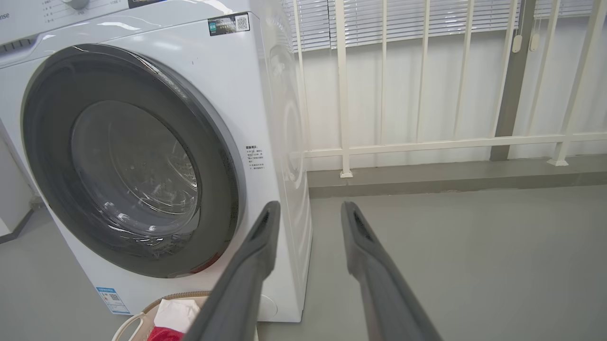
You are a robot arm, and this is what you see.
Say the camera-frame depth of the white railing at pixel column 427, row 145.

Roughly 1.37m from the viewpoint.

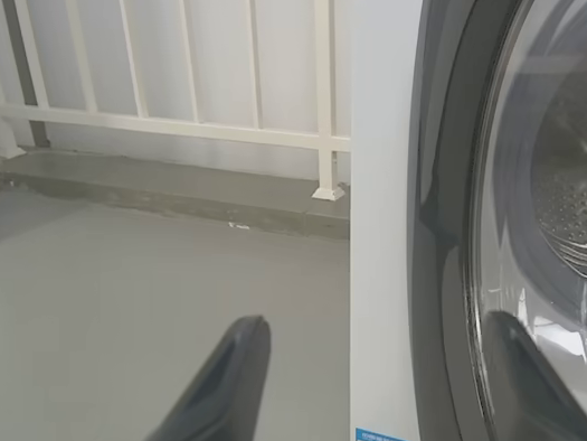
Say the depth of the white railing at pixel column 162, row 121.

Roughly 1.75m from the viewpoint.

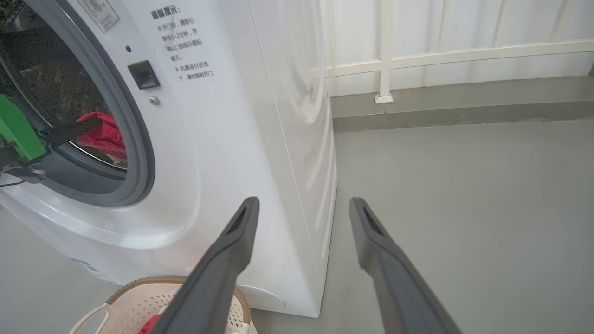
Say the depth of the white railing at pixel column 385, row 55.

Roughly 0.95m from the viewpoint.

